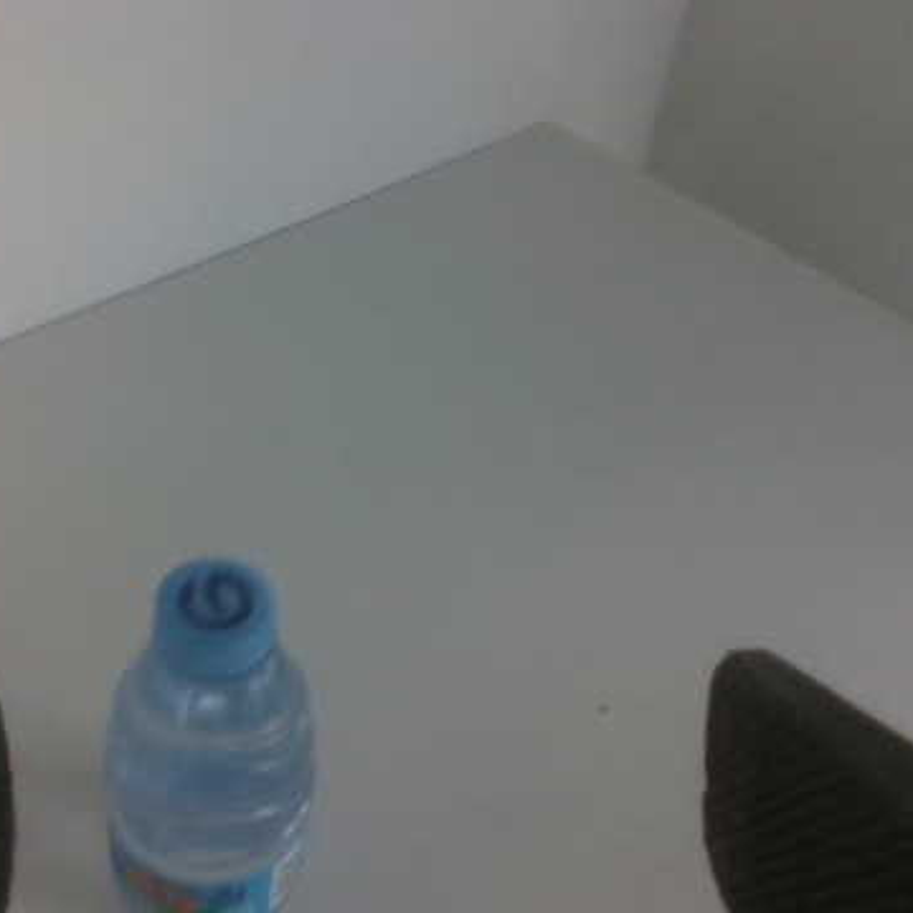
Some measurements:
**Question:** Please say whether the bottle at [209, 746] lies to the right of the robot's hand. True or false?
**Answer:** False.

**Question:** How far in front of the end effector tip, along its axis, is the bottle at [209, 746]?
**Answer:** 16.0 cm.

